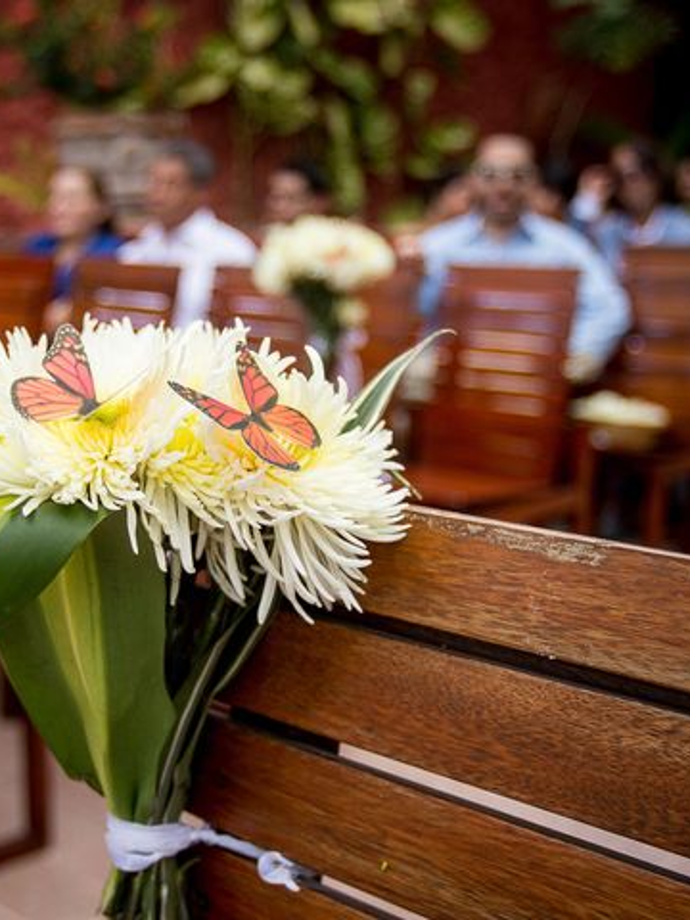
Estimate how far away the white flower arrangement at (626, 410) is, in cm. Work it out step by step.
Endpoints: (572, 404), (670, 415)
True span ≈ 25.9 cm
Span in pixels = √((670 - 572)² + (415 - 404)²) = 99 px
Focal length ≈ 1120 px
Depth = focal length × true span / span in pixels = 1120 × 25.9 / 99 = 293.0 cm
